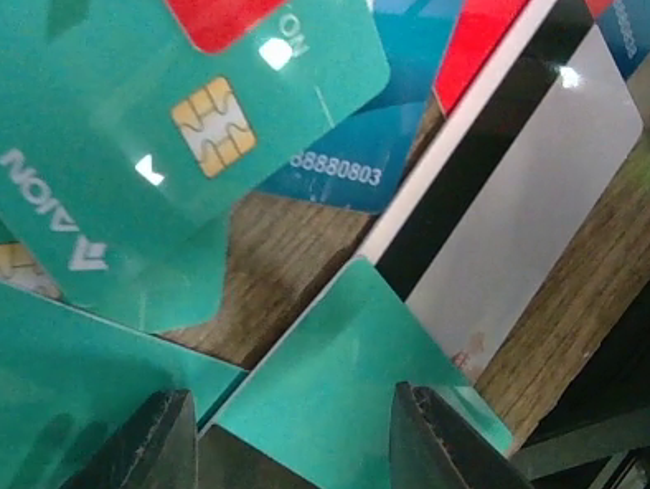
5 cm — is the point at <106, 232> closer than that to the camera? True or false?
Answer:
False
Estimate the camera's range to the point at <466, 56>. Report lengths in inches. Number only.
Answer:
4.1
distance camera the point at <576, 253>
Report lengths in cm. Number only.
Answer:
15.1
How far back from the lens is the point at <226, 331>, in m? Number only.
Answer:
0.098
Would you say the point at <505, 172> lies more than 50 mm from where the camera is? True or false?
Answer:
True
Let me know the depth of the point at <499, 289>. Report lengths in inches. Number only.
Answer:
5.4
